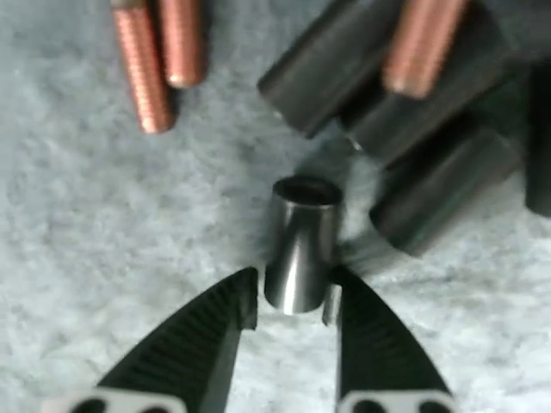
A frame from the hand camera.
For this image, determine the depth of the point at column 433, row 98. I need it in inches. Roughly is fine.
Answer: 3 inches
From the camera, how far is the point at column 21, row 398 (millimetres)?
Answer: 205 millimetres
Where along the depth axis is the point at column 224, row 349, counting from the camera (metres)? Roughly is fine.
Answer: 0.10 metres
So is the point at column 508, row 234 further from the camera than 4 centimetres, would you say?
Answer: yep
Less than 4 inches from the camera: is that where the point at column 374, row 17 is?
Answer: yep
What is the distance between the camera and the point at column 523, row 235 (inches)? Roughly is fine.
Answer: 4 inches
